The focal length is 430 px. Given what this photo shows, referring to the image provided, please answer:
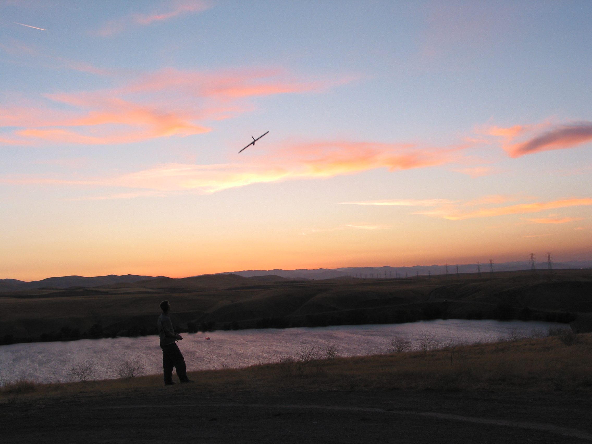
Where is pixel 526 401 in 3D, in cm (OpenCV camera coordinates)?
(448, 349, 831)

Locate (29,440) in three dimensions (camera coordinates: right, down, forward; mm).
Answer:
(-4317, 3533, 6914)

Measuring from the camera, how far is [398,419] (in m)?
7.37

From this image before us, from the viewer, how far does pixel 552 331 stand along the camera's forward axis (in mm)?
38094

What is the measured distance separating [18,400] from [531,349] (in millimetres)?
19451

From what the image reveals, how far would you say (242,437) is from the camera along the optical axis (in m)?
6.58

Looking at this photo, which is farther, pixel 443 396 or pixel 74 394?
pixel 74 394

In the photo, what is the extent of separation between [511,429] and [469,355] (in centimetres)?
1266

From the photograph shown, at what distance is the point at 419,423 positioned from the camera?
706cm

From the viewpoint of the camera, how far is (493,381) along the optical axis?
10.2 meters

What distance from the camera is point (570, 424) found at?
6.76 m

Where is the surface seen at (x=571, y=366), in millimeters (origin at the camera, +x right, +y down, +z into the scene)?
(7507, 3929, 11648)

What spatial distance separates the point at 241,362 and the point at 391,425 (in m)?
37.2

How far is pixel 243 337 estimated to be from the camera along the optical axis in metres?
65.1

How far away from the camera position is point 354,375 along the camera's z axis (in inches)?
480

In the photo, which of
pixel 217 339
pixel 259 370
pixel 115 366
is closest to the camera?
pixel 259 370

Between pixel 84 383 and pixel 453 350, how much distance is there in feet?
50.4

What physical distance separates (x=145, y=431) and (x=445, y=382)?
6687 mm

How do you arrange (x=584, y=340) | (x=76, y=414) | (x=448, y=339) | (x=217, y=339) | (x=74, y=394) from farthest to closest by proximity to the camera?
1. (x=217, y=339)
2. (x=448, y=339)
3. (x=584, y=340)
4. (x=74, y=394)
5. (x=76, y=414)

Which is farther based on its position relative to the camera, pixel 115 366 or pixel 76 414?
pixel 115 366

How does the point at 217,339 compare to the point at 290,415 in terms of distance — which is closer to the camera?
the point at 290,415

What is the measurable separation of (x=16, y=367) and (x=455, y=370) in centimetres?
4794

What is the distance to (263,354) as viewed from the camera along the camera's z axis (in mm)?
47125
